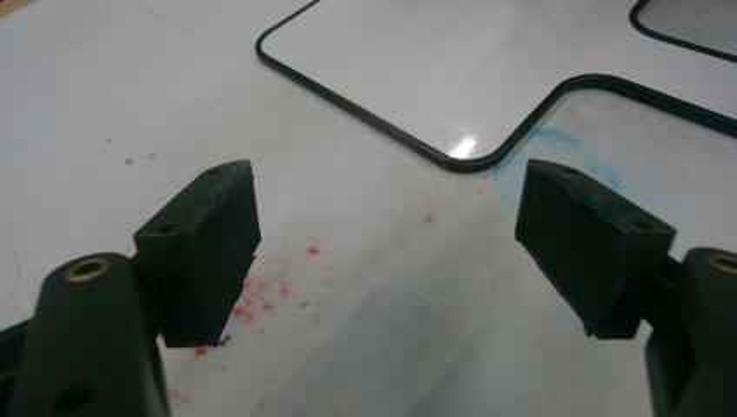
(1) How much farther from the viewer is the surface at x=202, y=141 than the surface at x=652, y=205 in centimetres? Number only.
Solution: 4.8
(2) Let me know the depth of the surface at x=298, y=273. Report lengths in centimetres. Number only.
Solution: 14.0
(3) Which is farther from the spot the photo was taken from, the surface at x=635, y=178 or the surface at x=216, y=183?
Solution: surface at x=635, y=178
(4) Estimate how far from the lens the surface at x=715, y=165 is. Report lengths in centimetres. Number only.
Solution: 14.2
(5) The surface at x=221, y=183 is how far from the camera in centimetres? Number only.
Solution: 9.3
